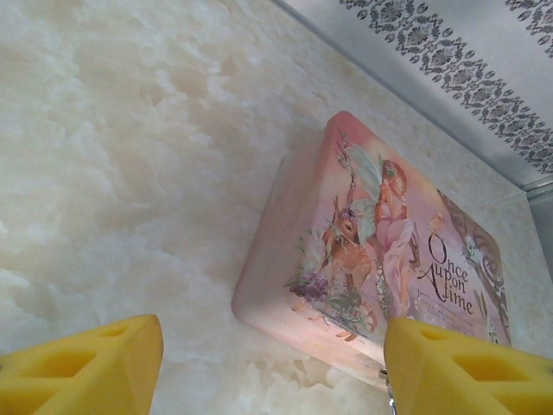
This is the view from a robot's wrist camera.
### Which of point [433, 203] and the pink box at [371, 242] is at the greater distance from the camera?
Point [433, 203].

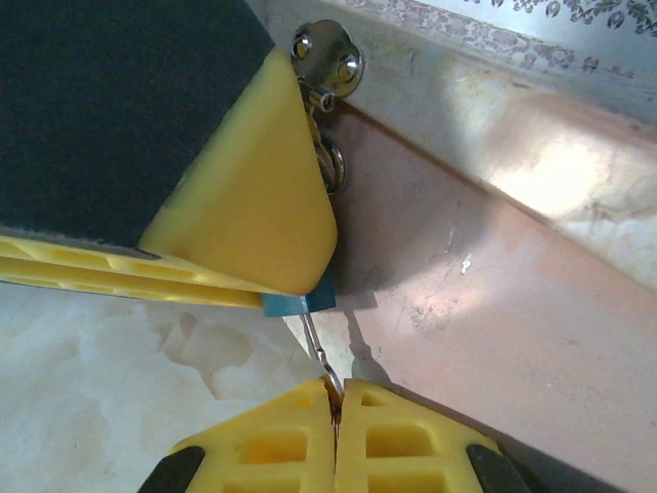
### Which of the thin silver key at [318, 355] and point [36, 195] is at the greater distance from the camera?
The thin silver key at [318, 355].

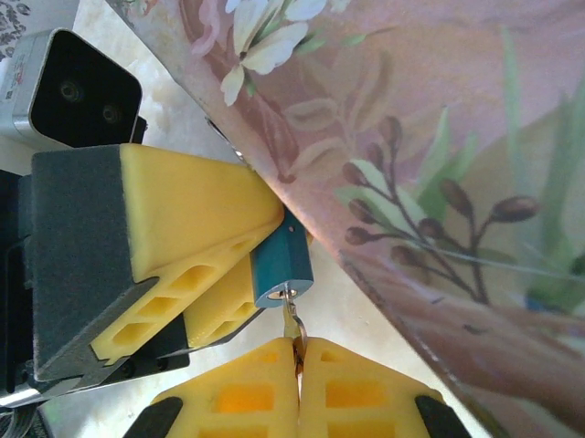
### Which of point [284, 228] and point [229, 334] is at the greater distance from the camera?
Point [229, 334].

